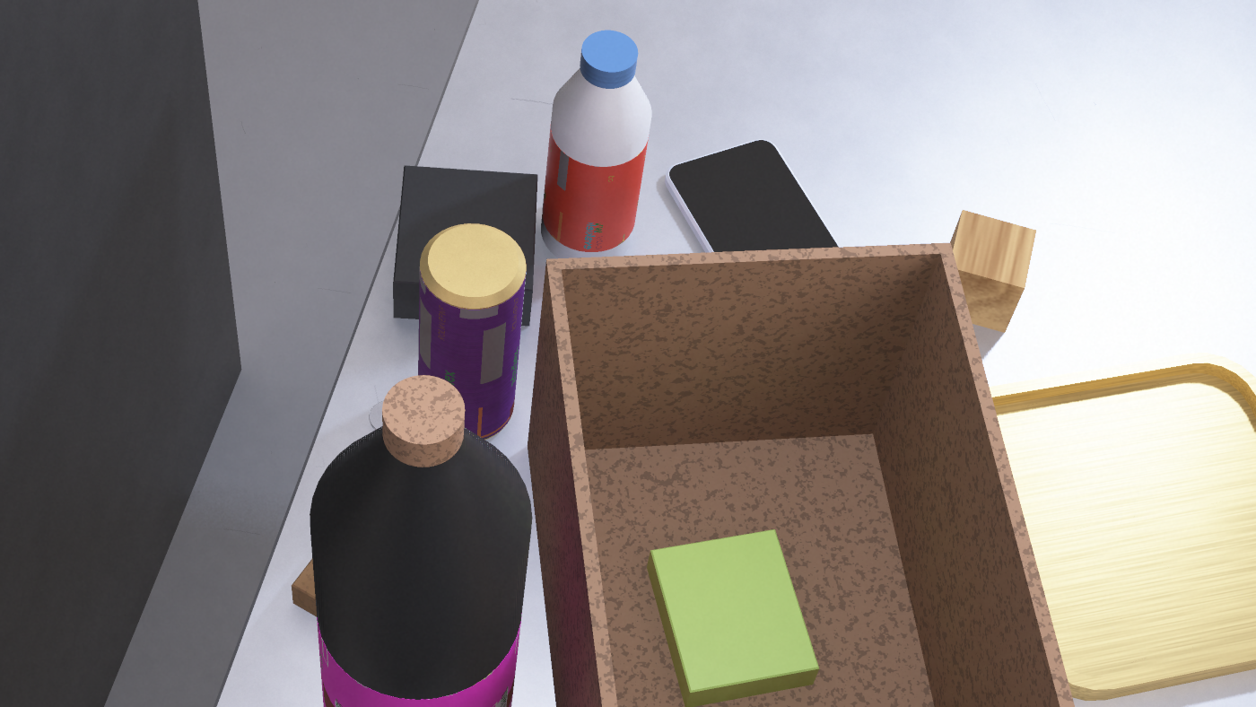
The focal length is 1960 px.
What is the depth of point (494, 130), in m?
1.20
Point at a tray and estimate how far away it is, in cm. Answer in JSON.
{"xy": [1141, 517], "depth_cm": 108.3}
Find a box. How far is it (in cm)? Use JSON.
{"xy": [731, 618], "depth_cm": 100.1}
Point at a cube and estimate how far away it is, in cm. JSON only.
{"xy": [991, 266], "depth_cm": 112.0}
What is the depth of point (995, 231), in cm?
113.5
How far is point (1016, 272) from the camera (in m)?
1.12
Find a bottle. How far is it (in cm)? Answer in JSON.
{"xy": [597, 152], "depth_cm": 106.2}
